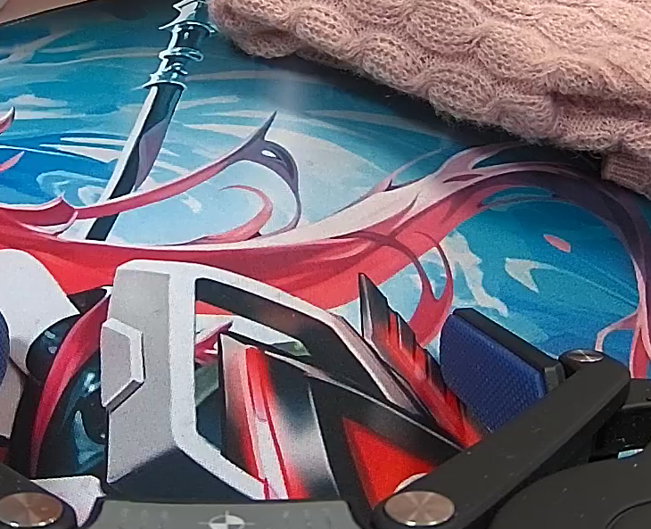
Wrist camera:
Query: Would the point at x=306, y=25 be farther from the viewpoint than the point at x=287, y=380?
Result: Yep
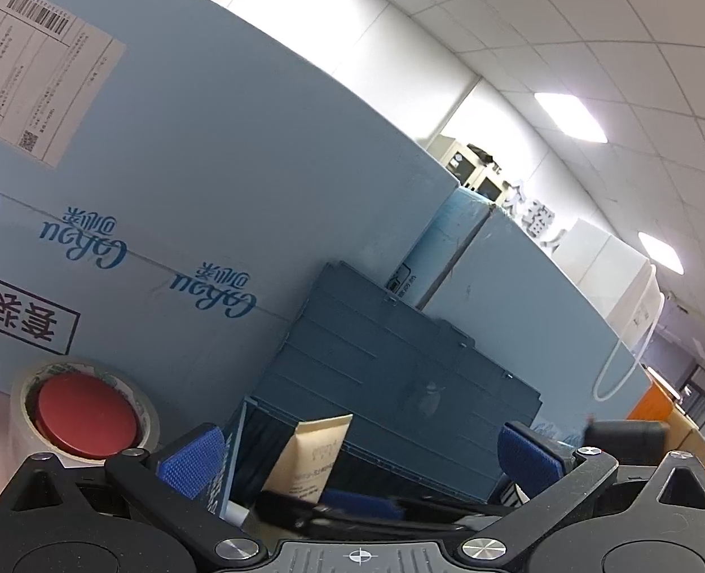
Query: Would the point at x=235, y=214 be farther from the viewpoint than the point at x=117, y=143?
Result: Yep
